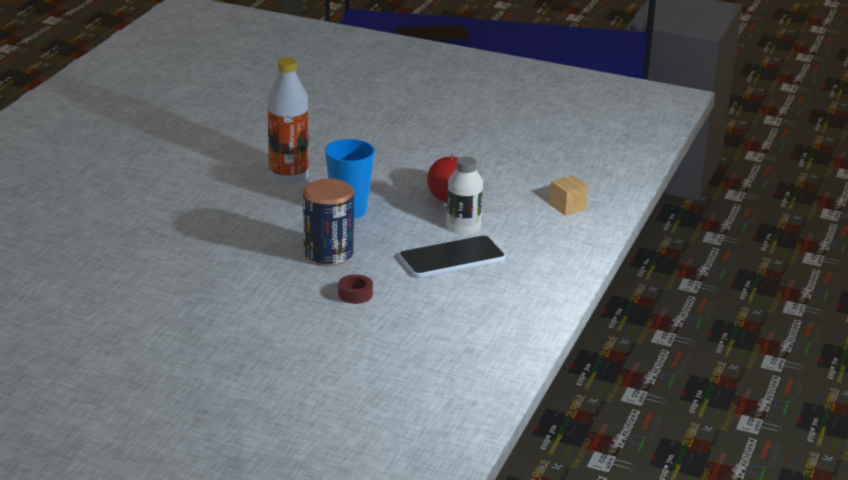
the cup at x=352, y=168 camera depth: 8.2 feet.
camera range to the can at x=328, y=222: 7.9 feet.
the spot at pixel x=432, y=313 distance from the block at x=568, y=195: 1.2 feet.
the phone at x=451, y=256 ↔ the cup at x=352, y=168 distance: 0.7 feet.
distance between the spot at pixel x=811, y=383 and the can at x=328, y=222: 4.5 feet.
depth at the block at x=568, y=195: 8.4 feet.
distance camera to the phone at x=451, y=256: 8.1 feet.
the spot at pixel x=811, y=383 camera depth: 11.0 feet.
